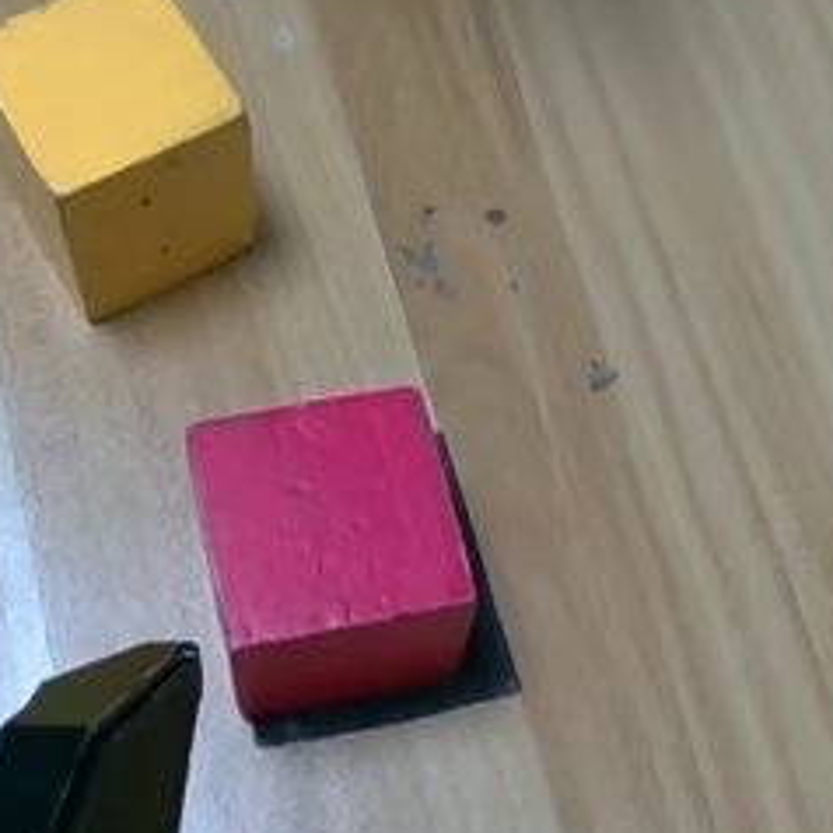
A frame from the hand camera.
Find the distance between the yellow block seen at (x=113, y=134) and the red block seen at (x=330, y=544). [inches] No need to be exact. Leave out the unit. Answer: 3
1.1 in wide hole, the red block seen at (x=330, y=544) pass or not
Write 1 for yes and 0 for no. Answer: 0
